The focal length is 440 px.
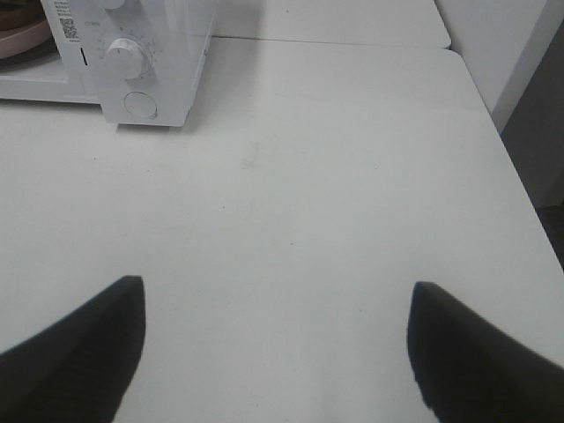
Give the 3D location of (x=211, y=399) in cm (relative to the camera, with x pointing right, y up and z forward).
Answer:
(-5.3, -15.3, 33.2)

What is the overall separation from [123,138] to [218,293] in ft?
0.80

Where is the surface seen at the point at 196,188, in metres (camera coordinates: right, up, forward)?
(-0.093, 0.008, 0.475)

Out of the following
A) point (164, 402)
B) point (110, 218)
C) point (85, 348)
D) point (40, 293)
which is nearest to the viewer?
point (85, 348)

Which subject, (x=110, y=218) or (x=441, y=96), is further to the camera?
(x=441, y=96)

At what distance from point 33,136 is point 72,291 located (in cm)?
23.0

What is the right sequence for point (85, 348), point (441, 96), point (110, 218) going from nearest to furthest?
point (85, 348), point (110, 218), point (441, 96)

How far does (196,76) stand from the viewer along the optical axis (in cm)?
55.6

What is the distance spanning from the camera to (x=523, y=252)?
1.410 ft

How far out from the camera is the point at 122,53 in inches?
17.14

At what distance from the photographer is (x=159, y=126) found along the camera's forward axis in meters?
0.54

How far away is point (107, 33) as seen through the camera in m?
0.44

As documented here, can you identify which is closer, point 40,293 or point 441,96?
point 40,293

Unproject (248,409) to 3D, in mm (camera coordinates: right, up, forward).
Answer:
(-25, -158, 328)

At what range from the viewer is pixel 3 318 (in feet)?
1.22

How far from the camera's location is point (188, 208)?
1.492ft

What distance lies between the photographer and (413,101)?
0.59 metres

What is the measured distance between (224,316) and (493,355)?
31.5 cm

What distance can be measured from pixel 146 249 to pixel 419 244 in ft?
0.86

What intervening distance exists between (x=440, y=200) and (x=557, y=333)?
0.16m

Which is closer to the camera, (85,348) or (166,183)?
(85,348)

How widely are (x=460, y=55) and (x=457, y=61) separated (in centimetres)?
1.7

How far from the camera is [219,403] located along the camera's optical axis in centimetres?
33.1
